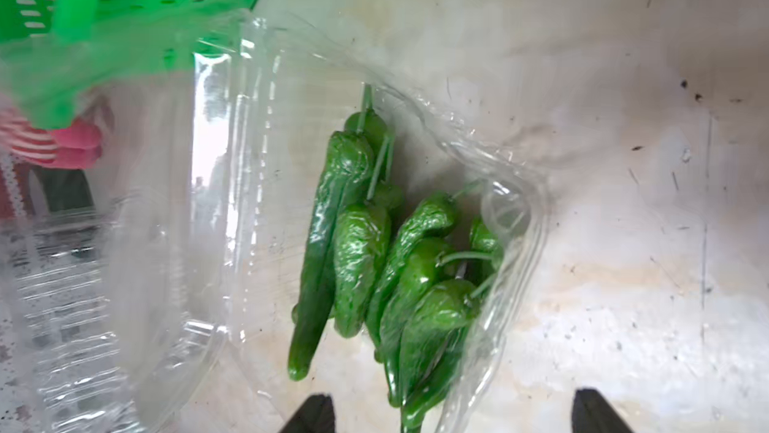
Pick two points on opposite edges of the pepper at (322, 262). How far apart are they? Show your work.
Actual size ~ 11.7 cm
Opposite edges: (294, 379), (355, 133)
Apparent size = sqrt((355 - 294)**2 + (379 - 133)**2) = 253 px
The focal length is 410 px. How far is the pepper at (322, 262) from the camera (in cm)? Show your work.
Distance = focal length * actual size / apparent size = 410 * 11.7 / 253 = 19.0 cm
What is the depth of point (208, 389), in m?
0.401
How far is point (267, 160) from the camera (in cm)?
27.9
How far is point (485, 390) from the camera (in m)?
0.202
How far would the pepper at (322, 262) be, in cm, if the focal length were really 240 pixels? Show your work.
Distance = focal length * actual size / apparent size = 240 * 11.7 / 253 = 11.1 cm
